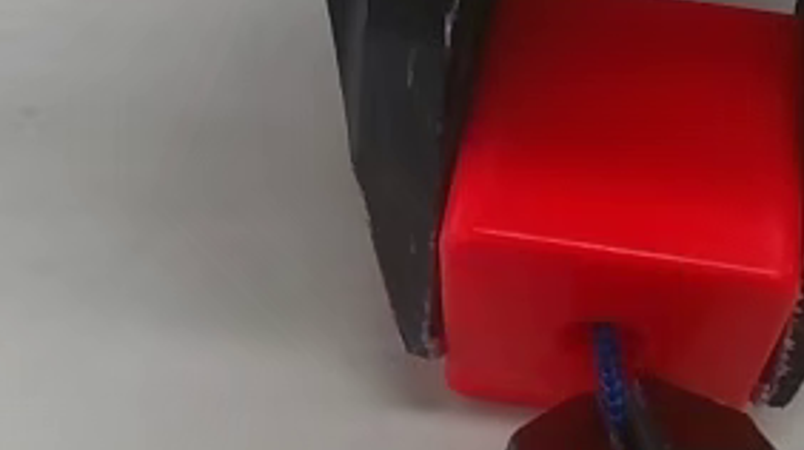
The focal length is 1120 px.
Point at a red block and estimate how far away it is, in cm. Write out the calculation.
Position in the image: (628, 166)
Edges: (451, 183), (802, 222)
Apparent span = sqrt((802 - 451)^2 + (222 - 183)^2) = 353 px
Actual span: about 2.9 cm
Distance from the camera = focal length * actual span / apparent span = 1120 * 2.9 / 353 = 9.2 cm
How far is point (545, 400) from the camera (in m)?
0.108
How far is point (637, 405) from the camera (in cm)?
8.9
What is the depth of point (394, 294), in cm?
10.1
